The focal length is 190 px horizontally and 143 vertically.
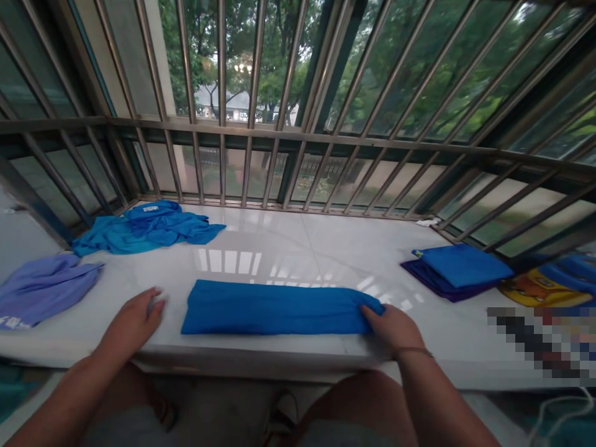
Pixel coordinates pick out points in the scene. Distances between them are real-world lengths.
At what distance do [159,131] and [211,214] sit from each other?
512 mm

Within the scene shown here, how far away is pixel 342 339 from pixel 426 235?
0.85m

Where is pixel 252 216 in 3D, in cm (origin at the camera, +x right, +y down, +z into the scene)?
(-24.0, -4.6, 98.3)

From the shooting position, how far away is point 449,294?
25.84 inches

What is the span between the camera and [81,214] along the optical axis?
504mm

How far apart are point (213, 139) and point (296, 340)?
2.821 feet

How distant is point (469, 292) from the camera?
70.1cm

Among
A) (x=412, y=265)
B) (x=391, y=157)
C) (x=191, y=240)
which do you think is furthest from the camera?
(x=391, y=157)

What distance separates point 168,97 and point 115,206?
5.678 ft

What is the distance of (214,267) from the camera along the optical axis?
1348 mm

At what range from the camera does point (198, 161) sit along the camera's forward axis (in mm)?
691

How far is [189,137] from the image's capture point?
0.62 m

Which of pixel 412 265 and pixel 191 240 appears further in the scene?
pixel 412 265

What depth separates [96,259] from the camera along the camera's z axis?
467mm

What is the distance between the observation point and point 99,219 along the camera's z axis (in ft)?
1.83

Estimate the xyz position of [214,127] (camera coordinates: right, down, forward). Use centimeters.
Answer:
(-28.7, -44.4, 60.8)

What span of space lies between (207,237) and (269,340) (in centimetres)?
42.8

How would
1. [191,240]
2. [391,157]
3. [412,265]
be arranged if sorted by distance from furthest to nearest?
[391,157] > [412,265] > [191,240]

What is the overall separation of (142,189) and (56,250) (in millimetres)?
494

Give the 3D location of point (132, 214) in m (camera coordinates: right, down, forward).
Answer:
(-0.566, -0.037, 0.556)

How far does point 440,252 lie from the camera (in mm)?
780
